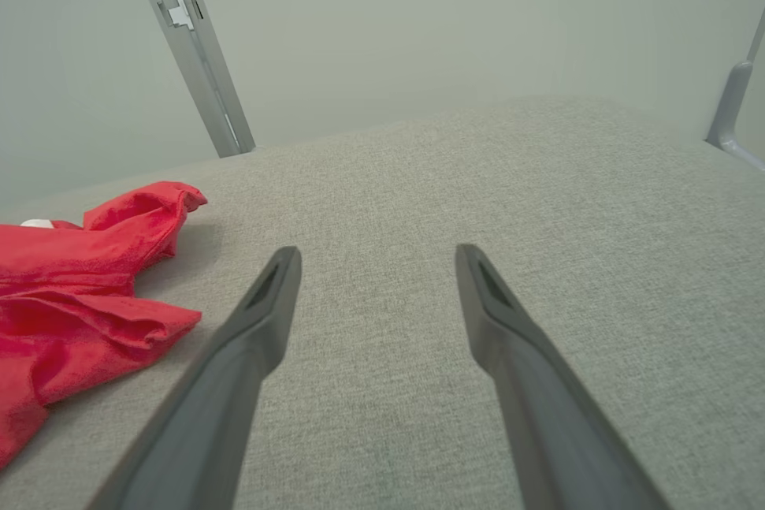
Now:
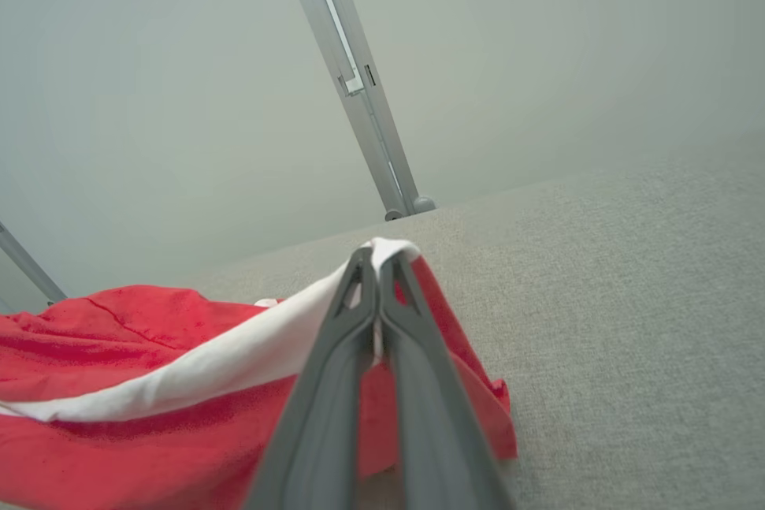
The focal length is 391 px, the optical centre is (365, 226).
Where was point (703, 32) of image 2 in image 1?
[504, 15]
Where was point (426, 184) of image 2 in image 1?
[262, 134]
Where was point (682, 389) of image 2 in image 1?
[393, 287]
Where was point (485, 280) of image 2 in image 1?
[267, 209]
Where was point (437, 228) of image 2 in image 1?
[242, 166]
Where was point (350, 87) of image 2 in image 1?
[174, 17]
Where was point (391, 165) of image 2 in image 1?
[224, 111]
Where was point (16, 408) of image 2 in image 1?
out of view
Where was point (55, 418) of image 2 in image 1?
out of view
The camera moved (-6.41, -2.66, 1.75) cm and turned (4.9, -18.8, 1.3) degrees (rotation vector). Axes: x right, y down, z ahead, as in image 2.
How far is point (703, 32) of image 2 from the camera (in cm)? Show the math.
Match in image 1: (504, 15)
Lens distortion: too large to triangulate
Estimated depth ≈ 54.1 cm
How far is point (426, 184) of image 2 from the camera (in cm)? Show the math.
Match in image 1: (262, 134)
Lens distortion: small
With the camera's turn undone = (262, 134) rotated by (-4.9, 18.8, -1.3) degrees = (392, 172)
Shift in x = 392 - 426 = -34 px
Pixels from centre = 392 - 365 = 27 px
Depth = (focal length × move right - pixels from centre × move ahead) / shift = (391 × (-6.41) - 27 × 1.75) / (-34) = (-2506.31 - 47.25) / (-34) = -2553.56 / (-34) = 75.1 cm
